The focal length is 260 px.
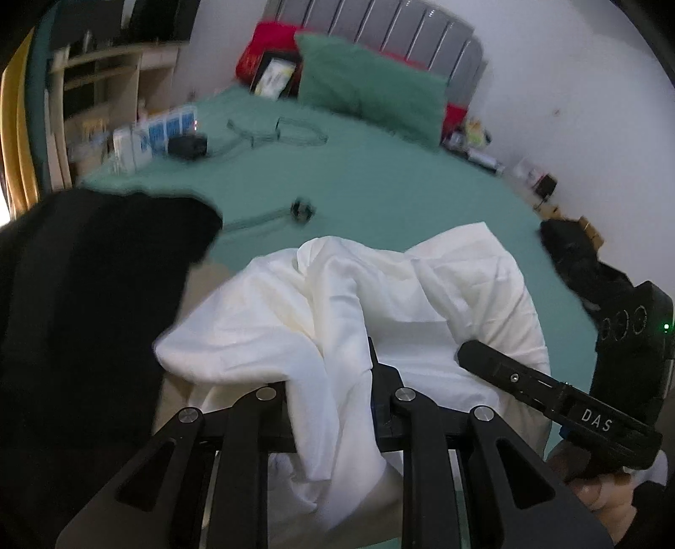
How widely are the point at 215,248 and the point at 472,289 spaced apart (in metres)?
0.23

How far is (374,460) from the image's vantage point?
6.6 centimetres

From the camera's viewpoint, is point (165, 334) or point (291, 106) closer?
point (165, 334)

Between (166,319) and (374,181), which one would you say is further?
(374,181)

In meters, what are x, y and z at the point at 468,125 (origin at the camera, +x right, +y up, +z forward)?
(0.711, 0.798, 1.074)

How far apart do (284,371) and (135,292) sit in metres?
0.09

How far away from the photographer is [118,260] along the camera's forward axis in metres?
0.10

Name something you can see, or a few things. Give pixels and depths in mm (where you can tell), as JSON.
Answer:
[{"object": "white garment", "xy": [379, 304], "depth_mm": 121}, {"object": "green bed sheet", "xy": [379, 178], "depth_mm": 500}, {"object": "grey headboard", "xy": [379, 25]}]

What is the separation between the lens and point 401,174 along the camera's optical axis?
1.847ft

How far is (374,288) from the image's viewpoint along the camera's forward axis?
122 mm

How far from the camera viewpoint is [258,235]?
10.80 inches

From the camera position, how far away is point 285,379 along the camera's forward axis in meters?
0.08

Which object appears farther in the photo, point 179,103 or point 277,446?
point 179,103

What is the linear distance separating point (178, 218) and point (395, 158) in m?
0.65

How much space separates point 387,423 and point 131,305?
0.12 m

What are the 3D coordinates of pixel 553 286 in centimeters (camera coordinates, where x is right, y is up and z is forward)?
(51.6, -2.4, 45.3)

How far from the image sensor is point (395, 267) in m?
0.13

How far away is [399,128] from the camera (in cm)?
90.6
